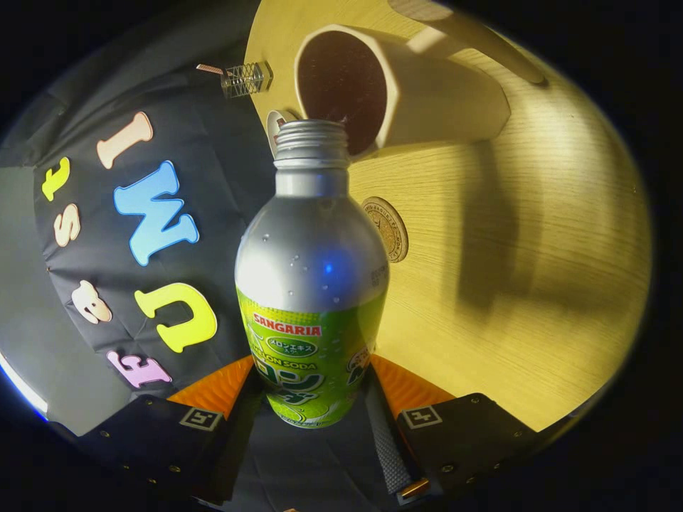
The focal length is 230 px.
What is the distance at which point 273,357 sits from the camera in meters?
0.085

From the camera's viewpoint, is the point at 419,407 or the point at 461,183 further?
the point at 461,183

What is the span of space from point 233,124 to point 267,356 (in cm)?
86.2

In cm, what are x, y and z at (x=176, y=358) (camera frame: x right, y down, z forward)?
(-67.5, 49.4, 70.3)

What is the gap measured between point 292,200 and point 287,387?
0.097 meters

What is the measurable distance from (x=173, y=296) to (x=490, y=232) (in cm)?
91.6

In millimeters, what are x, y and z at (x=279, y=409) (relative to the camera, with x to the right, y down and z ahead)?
(-36, 112, 113)

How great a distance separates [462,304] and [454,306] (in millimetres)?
16

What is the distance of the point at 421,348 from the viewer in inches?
15.10

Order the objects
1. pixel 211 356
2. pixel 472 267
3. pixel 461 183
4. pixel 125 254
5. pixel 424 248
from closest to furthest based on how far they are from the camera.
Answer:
pixel 461 183
pixel 472 267
pixel 424 248
pixel 125 254
pixel 211 356

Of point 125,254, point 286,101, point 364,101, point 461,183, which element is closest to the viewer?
point 364,101

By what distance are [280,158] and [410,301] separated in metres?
0.339

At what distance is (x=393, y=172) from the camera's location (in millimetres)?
262

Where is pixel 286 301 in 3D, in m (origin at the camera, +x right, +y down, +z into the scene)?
(-0.017, 0.017, 0.071)

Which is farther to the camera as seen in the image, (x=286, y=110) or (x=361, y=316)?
(x=286, y=110)

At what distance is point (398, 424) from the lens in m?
0.064

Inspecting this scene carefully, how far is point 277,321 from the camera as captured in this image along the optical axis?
0.244ft

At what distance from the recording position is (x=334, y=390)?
9.9 cm

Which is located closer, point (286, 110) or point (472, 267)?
point (472, 267)

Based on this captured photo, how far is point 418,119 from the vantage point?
87mm

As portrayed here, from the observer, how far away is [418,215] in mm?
264

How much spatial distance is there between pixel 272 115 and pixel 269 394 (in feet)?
1.909

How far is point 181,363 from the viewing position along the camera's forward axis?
0.710 meters
